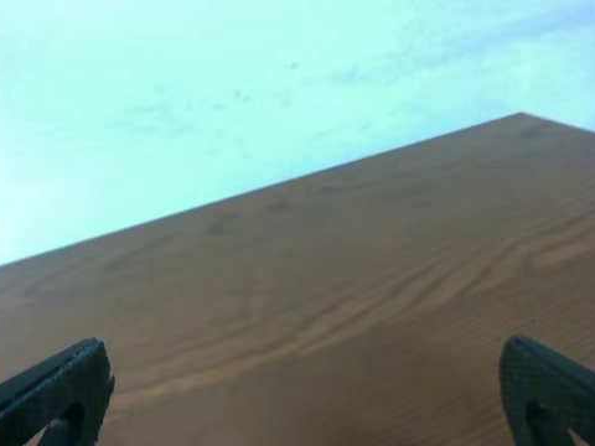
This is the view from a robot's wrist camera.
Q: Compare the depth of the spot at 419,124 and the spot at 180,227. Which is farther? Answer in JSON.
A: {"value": "spot at 419,124"}
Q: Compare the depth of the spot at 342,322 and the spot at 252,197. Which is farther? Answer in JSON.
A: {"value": "spot at 252,197"}
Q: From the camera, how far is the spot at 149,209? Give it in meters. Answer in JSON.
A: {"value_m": 0.629}
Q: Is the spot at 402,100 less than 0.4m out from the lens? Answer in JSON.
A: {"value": false}
